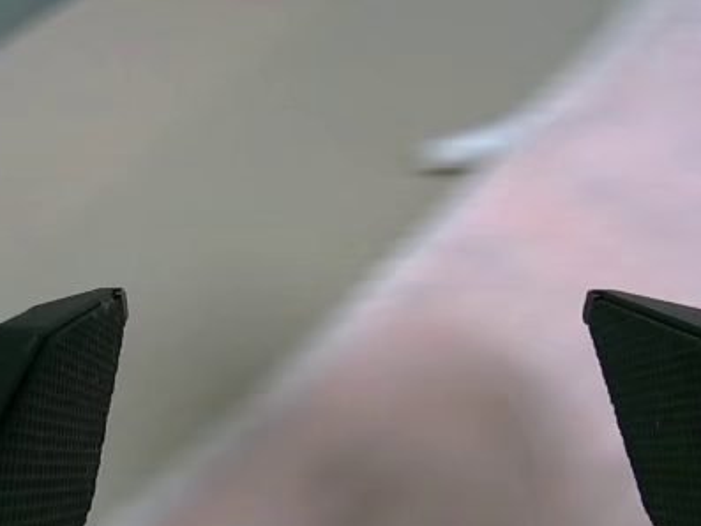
Prompt: Compared with the spot at (659, 348), is the spot at (29, 373) farther from the camera?
Response: No.

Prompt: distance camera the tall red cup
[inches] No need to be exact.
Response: I don't see the tall red cup anywhere in the frame.

Prompt: Camera-to-spot at (652, 447) range in inches? No need to be exact.
Response: 4 inches.

Prompt: Distance from camera: which is greater, the little white tag or the spot at (106, 299)?
Response: The little white tag.

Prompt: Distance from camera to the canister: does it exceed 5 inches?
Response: I can't answer that: there isn't a canister in the photo.

